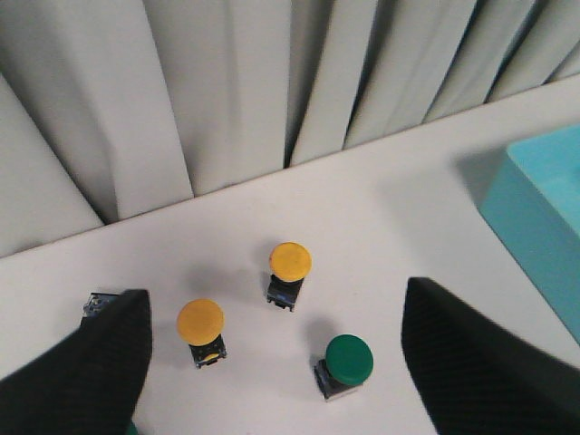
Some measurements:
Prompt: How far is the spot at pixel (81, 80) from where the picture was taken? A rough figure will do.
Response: 32 cm

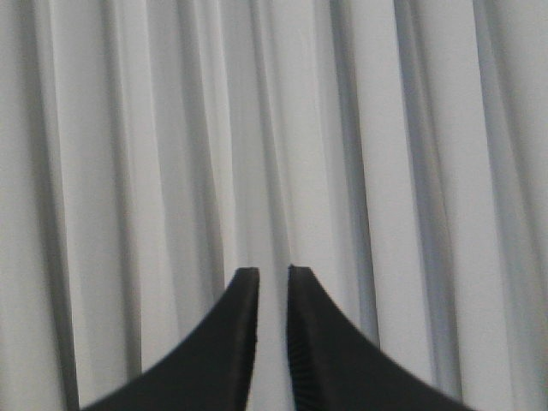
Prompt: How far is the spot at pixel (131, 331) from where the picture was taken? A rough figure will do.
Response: 65 cm

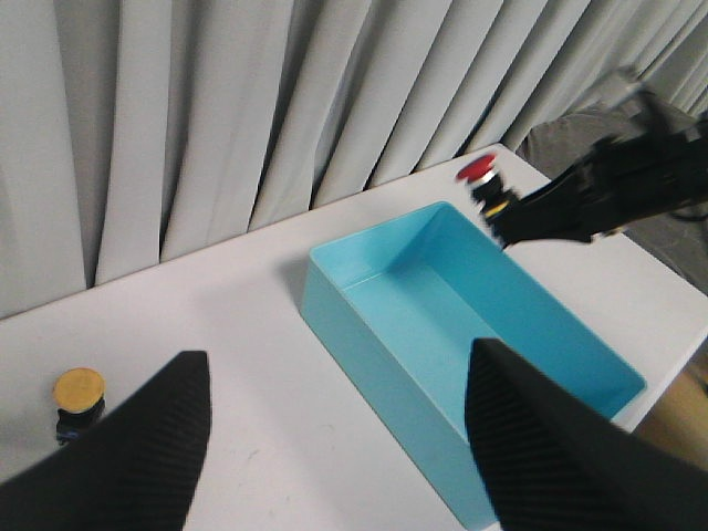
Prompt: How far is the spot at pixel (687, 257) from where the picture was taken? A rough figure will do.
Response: 100 cm

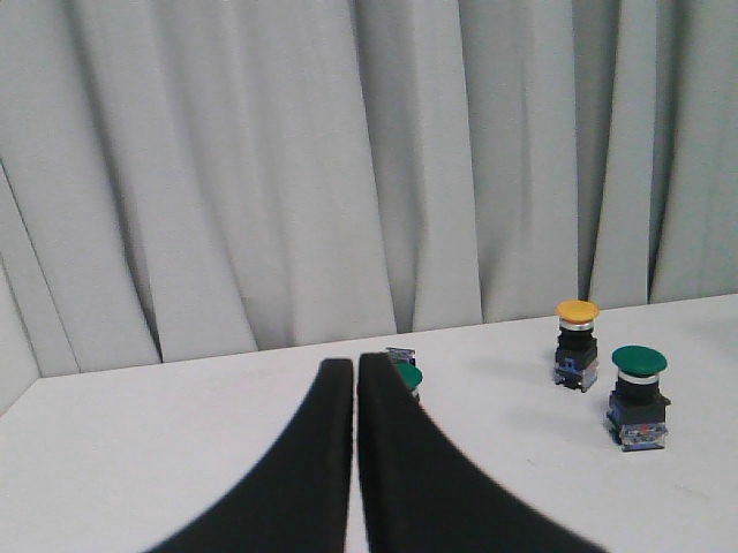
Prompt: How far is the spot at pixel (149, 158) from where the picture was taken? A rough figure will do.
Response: 58 cm

